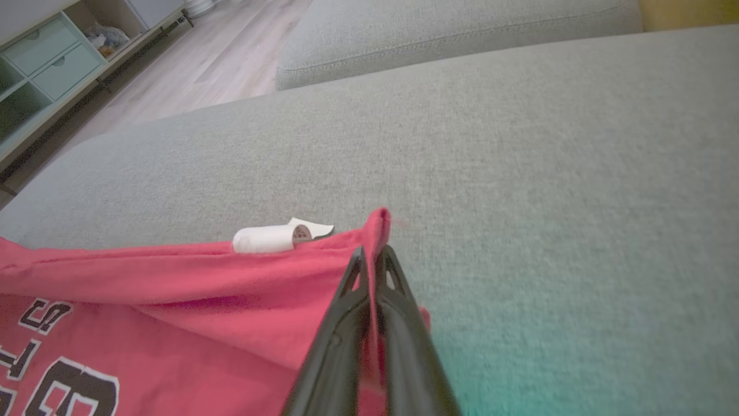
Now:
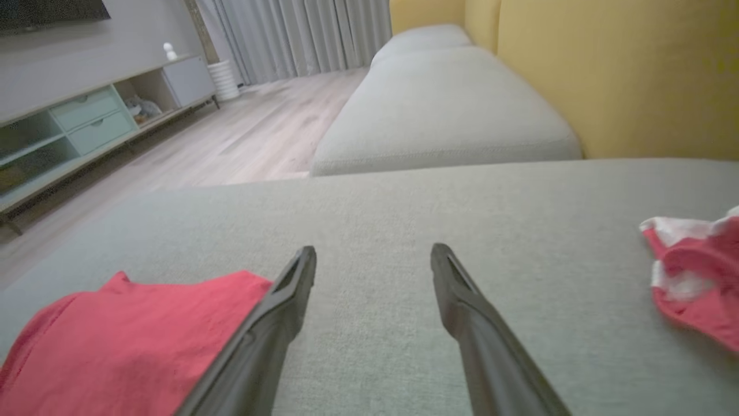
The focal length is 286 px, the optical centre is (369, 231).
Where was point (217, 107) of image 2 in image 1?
[191, 25]
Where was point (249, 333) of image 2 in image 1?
on the gripper
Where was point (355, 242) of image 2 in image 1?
[294, 192]
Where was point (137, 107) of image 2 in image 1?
[101, 37]
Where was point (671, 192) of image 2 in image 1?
out of view
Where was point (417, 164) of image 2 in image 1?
[410, 62]
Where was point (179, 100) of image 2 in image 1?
[145, 21]
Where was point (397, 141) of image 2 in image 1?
[381, 30]
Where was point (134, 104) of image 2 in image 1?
[97, 33]
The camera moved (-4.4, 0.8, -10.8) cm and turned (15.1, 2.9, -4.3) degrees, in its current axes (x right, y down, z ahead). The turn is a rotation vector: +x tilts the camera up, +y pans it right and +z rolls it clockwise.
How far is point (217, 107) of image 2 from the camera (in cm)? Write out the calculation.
In image 1: (191, 25)
Lens distortion: too large to triangulate
Estimated depth ≈ 275.4 cm
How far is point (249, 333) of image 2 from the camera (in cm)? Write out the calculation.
In image 1: it moves with the camera, so can't triangulate
Estimated depth ≈ 6.9 cm
